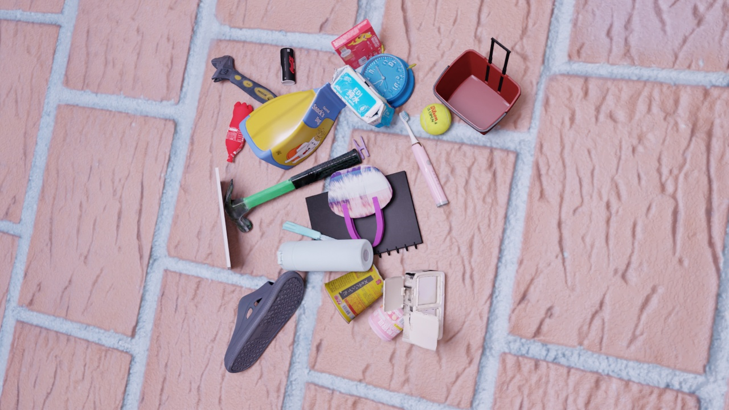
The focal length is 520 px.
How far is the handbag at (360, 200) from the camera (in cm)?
110.0
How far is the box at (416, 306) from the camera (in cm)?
100.1
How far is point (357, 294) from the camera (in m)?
1.041
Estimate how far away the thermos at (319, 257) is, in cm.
109.1
